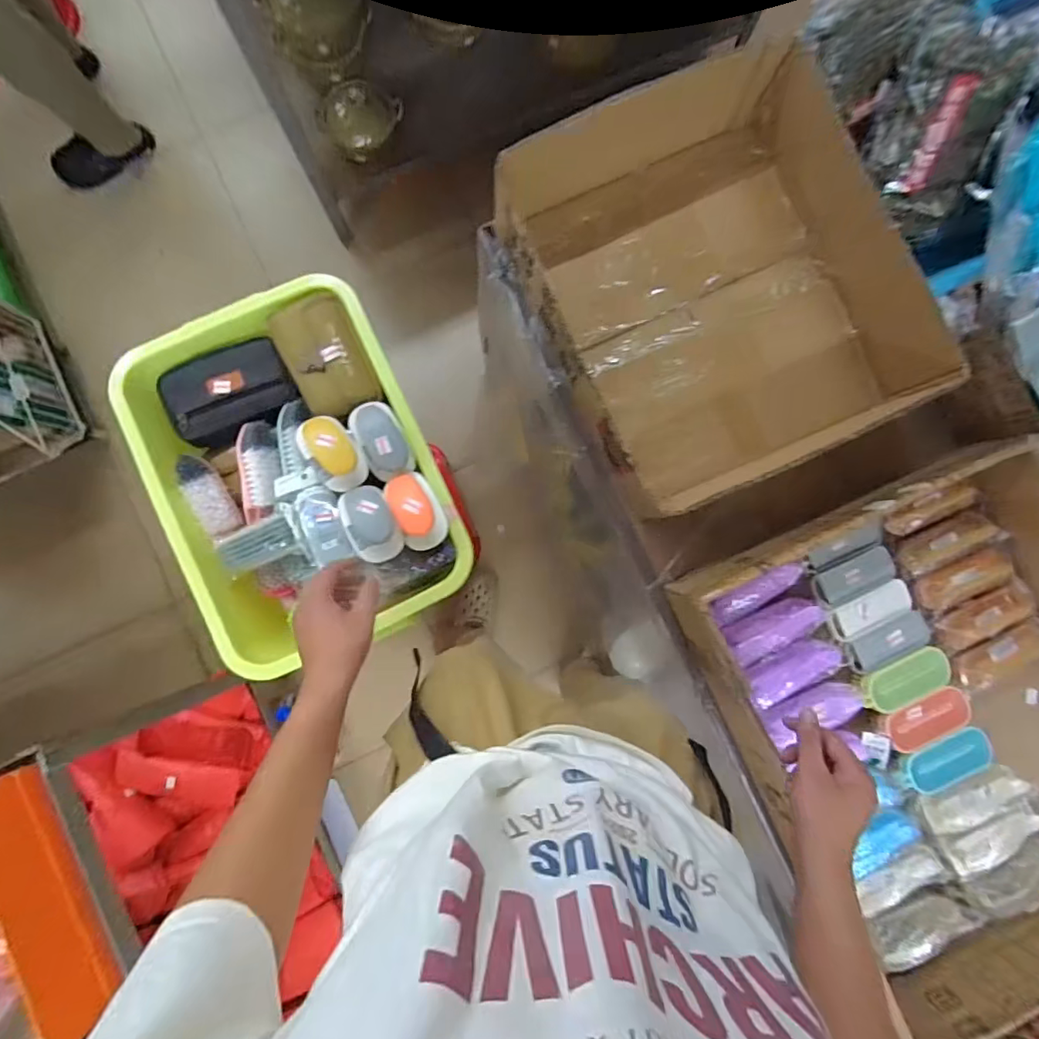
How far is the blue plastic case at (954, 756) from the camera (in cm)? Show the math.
Endpoints: (907, 782), (990, 742)
True span: about 12.3 cm
Span in the image = sqrt((990 - 907)^2 + (782 - 742)^2) = 92 px
Focal length: about 520 px
Distance = focal length * true span / span in the image = 520 * 12.3 / 92 = 69.5 cm
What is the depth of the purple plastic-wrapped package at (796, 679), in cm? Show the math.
Endpoints: (750, 695), (841, 648)
True span: about 13.4 cm
Span in the image = sqrt((841 - 750)^2 + (695 - 648)^2) = 102 px
Distance = focal length * true span / span in the image = 520 * 13.4 / 102 = 68.3 cm
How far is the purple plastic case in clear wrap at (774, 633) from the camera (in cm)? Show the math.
Endpoints: (730, 651), (818, 605)
True span: about 13.1 cm
Span in the image = sqrt((818 - 730)^2 + (651 - 605)^2) = 99 px
Distance = focal length * true span / span in the image = 520 * 13.1 / 99 = 68.8 cm
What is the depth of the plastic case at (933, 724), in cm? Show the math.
Endpoints: (889, 739), (969, 699)
True span: about 12.1 cm
Span in the image = sqrt((969 - 889)^2 + (739 - 699)^2) = 89 px
Distance = focal length * true span / span in the image = 520 * 12.1 / 89 = 70.7 cm
